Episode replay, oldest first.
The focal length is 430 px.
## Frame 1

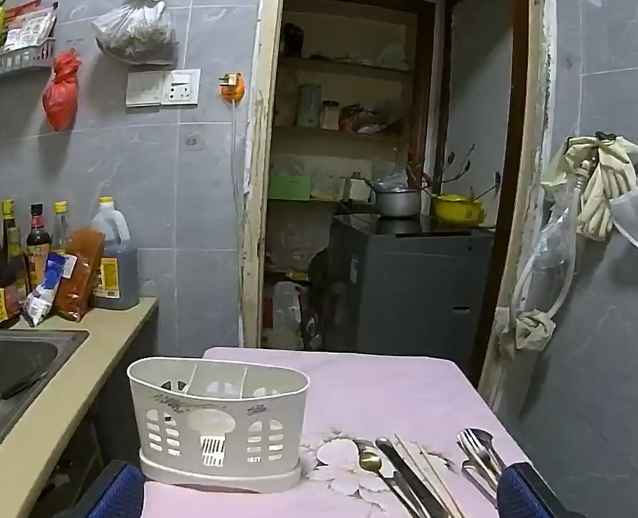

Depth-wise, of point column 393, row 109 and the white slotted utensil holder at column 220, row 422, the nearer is the white slotted utensil holder at column 220, row 422.
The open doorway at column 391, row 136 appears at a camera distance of 2.293 meters.
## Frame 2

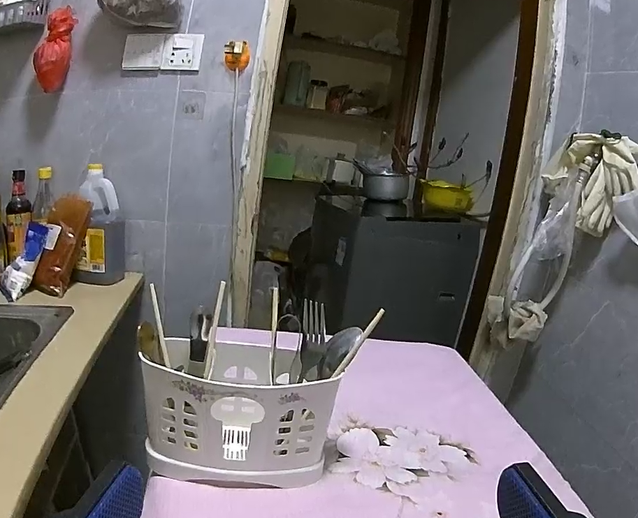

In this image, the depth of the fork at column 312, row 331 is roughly 0.397 meters.
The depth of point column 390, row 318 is 1.496 meters.
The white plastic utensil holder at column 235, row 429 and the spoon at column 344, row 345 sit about 0.126 meters from each other.
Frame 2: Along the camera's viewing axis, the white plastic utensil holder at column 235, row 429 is 0.355 meters out.
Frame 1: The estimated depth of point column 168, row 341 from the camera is 1.025 meters.
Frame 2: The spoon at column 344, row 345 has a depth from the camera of 0.395 meters.
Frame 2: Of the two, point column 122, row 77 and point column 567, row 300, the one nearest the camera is point column 122, row 77.
